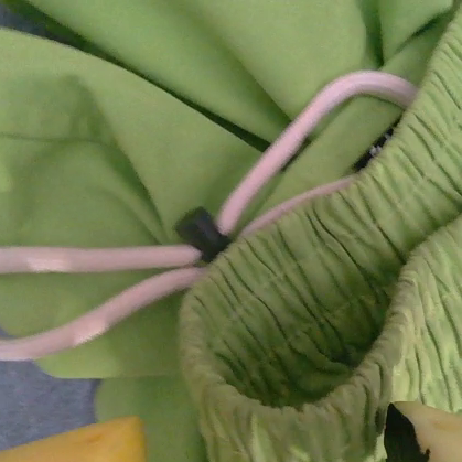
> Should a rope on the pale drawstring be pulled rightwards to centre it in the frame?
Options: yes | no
yes
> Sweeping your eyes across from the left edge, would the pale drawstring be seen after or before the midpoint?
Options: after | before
before
